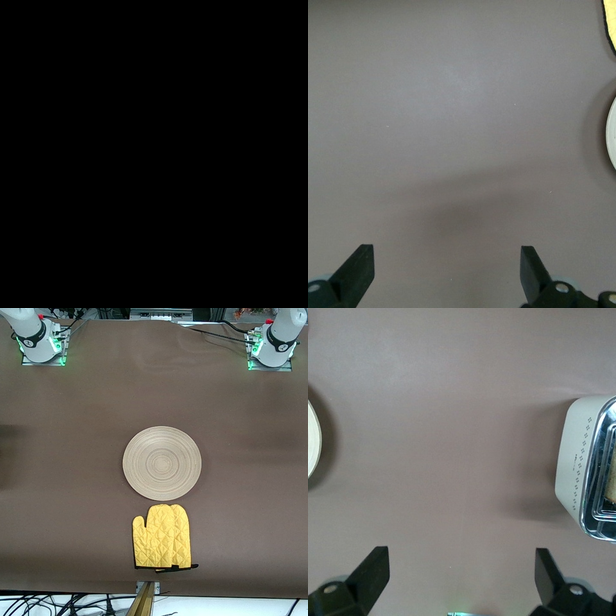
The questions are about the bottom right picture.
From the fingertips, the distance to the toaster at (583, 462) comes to 32.4 centimeters.
